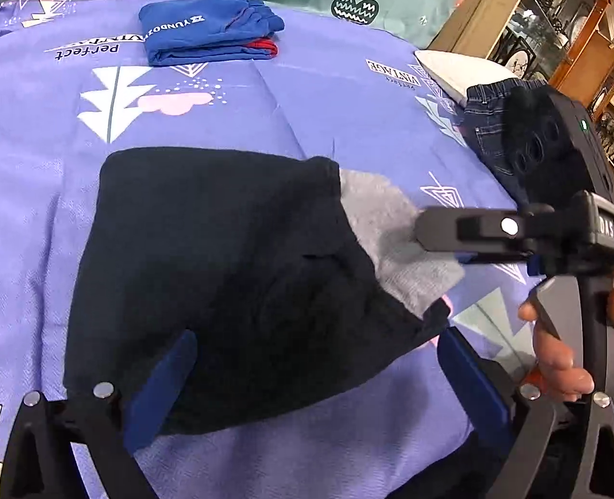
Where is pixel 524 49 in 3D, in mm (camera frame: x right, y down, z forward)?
(1128, -1045, 962)

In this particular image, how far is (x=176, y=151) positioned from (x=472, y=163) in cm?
50.9

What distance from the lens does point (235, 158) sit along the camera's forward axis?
174mm

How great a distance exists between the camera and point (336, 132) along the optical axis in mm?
349

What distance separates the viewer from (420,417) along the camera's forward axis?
15.0cm

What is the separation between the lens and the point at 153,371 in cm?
7.3

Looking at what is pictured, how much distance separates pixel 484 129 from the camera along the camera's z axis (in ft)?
1.705

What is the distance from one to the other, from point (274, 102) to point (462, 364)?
0.353 metres

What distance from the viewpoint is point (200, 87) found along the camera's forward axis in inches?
12.47

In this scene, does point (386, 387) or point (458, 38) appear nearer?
point (386, 387)

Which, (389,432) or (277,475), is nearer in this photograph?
(277,475)

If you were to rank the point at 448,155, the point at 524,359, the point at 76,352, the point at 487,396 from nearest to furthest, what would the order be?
the point at 487,396
the point at 76,352
the point at 524,359
the point at 448,155

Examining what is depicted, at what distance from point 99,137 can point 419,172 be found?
382 millimetres

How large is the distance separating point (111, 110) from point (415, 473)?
417 millimetres

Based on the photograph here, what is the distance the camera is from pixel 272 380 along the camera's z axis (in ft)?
0.445

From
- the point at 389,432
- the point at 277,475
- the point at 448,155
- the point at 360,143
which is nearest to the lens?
the point at 277,475

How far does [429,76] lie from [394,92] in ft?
0.898

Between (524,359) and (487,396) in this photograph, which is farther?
(524,359)

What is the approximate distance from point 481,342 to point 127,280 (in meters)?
0.245

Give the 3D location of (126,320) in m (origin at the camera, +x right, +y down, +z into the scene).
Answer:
(-0.076, 0.030, 0.105)

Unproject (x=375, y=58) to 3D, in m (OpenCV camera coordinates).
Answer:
(0.155, -0.441, 0.568)

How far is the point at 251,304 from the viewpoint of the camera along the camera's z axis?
0.147m

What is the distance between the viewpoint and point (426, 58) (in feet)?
2.165
